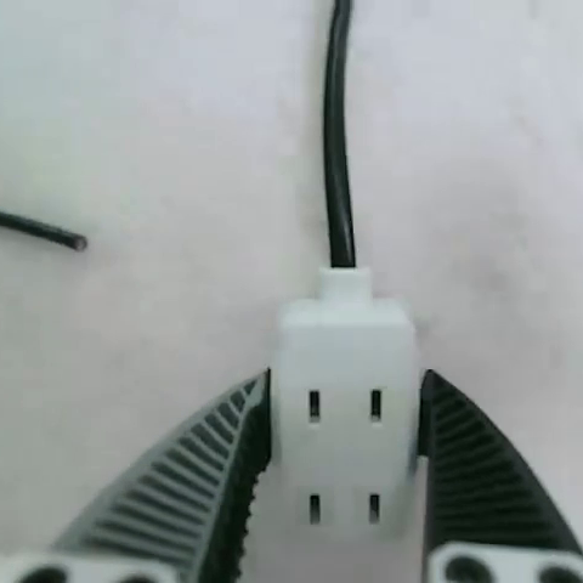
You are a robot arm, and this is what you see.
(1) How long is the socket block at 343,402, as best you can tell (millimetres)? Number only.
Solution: 52
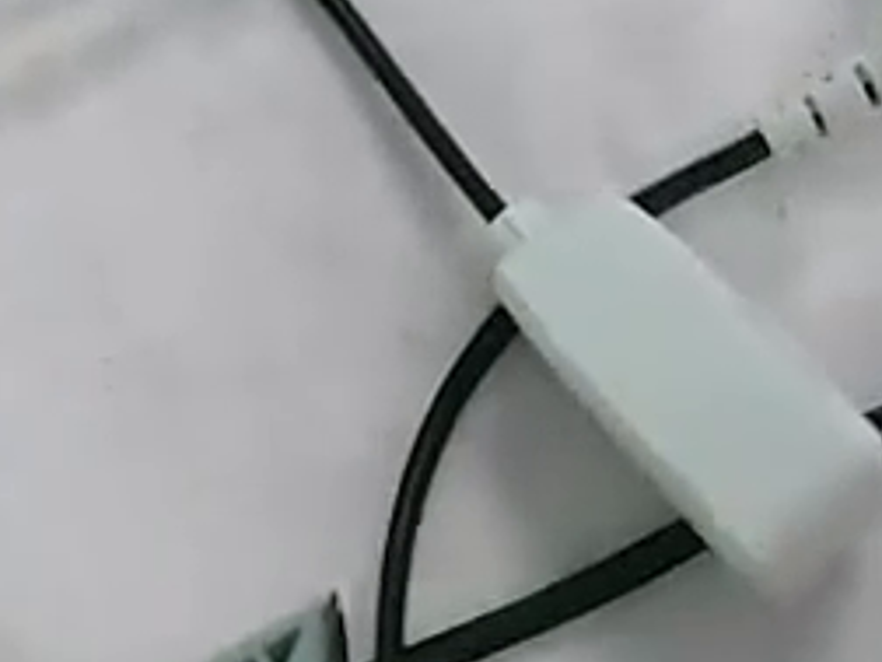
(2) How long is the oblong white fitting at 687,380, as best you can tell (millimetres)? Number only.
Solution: 54
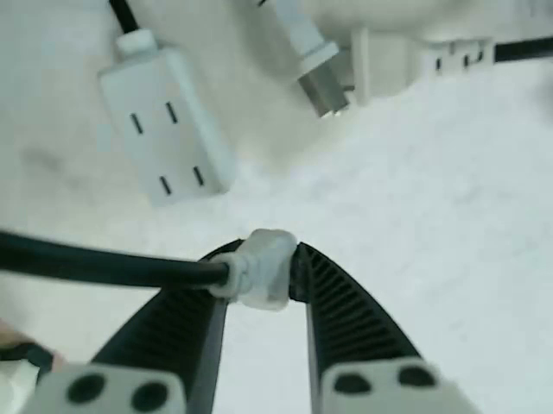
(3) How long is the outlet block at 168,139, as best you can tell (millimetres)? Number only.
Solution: 57
